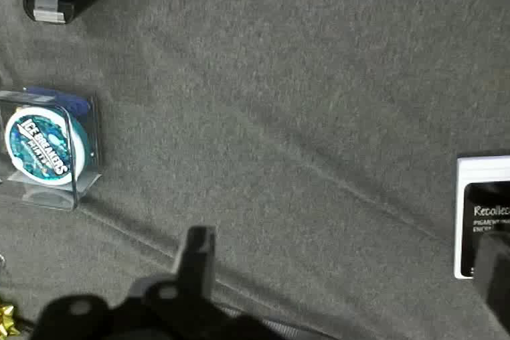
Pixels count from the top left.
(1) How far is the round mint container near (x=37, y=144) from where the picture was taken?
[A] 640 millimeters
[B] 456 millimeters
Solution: [B]
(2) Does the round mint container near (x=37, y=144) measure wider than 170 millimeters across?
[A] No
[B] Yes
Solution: [A]
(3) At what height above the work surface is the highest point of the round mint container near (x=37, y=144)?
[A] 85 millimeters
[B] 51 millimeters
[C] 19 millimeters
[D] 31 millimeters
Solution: [B]
